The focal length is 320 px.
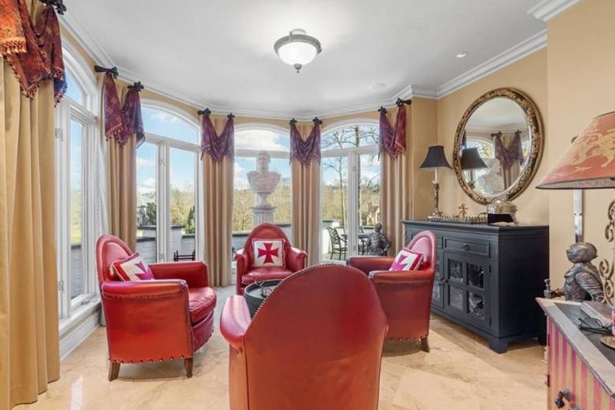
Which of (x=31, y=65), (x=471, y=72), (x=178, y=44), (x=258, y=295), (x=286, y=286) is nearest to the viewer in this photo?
(x=286, y=286)

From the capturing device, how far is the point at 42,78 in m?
1.97

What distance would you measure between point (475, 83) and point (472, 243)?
6.11 feet

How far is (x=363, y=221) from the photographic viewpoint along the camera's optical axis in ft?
16.0

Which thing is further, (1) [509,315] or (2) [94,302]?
(2) [94,302]

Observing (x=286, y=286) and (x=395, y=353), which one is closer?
(x=286, y=286)

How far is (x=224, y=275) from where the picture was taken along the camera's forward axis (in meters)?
4.66

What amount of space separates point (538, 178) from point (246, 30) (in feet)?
9.48

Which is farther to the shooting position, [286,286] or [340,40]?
[340,40]

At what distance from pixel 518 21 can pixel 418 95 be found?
58.9 inches

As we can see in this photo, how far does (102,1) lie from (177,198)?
259cm

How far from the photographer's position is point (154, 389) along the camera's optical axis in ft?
6.63

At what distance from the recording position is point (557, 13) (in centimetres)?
231

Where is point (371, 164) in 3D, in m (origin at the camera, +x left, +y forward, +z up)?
(-0.98, 4.84, 0.62)

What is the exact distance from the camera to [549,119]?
2383 mm

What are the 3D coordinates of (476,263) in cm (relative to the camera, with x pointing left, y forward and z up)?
(-147, 277, -51)

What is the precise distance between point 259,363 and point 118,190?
9.49ft

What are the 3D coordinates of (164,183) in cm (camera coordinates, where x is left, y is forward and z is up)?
(191, 424, 29)

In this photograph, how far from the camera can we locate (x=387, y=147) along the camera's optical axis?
4.31 metres

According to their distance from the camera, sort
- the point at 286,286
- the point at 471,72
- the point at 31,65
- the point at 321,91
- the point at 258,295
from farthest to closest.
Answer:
the point at 321,91 > the point at 471,72 > the point at 258,295 > the point at 31,65 > the point at 286,286

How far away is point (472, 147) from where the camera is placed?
138 inches

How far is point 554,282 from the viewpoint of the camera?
7.80ft

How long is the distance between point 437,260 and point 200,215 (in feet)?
10.7
